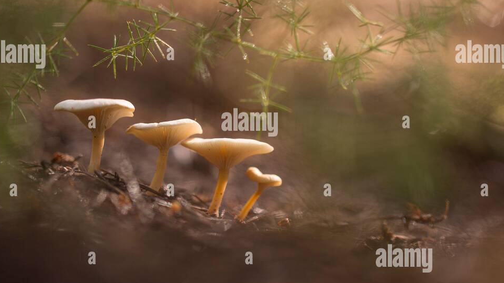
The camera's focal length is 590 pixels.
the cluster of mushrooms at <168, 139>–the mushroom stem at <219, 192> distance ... 1.3 inches
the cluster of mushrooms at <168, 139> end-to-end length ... 4.2 inches
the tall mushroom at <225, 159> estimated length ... 1.4 inches
